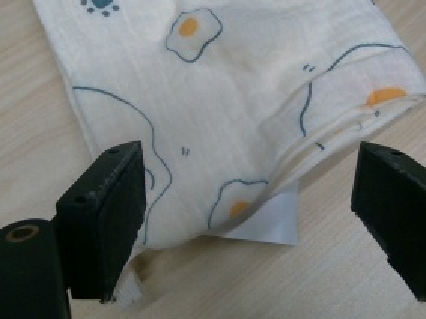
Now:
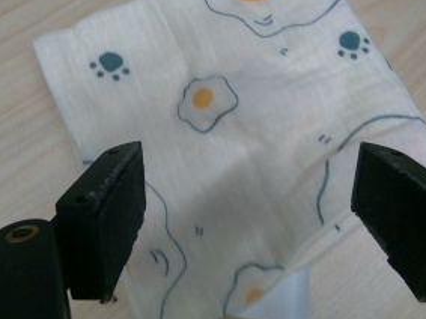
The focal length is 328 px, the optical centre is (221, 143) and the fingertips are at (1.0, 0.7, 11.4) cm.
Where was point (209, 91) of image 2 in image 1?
[195, 20]
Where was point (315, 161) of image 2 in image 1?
[299, 87]
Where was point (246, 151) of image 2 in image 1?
[231, 78]
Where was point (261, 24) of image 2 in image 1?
out of view
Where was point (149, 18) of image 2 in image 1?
out of view
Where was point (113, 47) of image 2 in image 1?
out of view
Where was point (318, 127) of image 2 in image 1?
[302, 57]
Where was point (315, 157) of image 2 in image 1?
[299, 83]
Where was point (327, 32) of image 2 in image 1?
out of view
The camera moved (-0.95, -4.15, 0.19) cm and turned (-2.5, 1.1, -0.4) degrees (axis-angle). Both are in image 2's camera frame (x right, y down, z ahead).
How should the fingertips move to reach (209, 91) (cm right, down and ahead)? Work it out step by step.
In image 1: (195, 20)
Lens distortion: small
Without the rotation = (195, 20) rotated by (2.5, -1.1, 0.4) degrees = (189, 3)
Parallax in y = 3 - 91 = -88 px
Pixels from centre = 3 - 143 = -140 px
Depth = (focal length * move down - pixels from centre * move ahead) / parallax = (328 * (-4.15) - (-140) * 0.19) / (-88) = (-1361.2 - (-26.6)) / (-88) = -1334.6 / (-88) = 15.2 cm
Right of the camera = (x - centre x) * depth / focal length = (209 - 221) * 15.2 / 328 = -0.6 cm
Down from the camera = (y - centre y) * depth / focal length = (91 - 143) * 15.2 / 328 = -2.4 cm
From the fingertips = (right, down, depth) - fingertips = (-0.6, -2.4, 15.2) - (1.0, 0.7, 11.4) = (-1.6, -3.1, 3.8) cm
If I closed now, would that point be between the fingertips? no
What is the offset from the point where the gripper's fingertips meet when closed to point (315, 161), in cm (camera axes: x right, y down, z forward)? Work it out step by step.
In image 1: (299, 87)
Lens distortion: small
Without the rotation = (299, 87) rotated by (2.5, -1.1, 0.4) degrees = (293, 73)
Parallax in y = 73 - 161 = -88 px
Pixels from centre = 73 - 143 = -70 px
Depth = (focal length * move down - pixels from centre * move ahead) / parallax = (328 * (-4.15) - (-70) * 0.19) / (-88) = (-1361.2 - (-13.3)) / (-88) = -1347.9 / (-88) = 15.3 cm
Right of the camera = (x - centre x) * depth / focal length = (315 - 221) * 15.3 / 328 = 4.4 cm
Down from the camera = (y - centre y) * depth / focal length = (161 - 143) * 15.3 / 328 = 0.8 cm
From the fingertips = (right, down, depth) - fingertips = (4.4, 0.8, 15.3) - (1.0, 0.7, 11.4) = (3.4, 0.1, 3.9) cm
If I closed now, would that point be between the fingertips? no
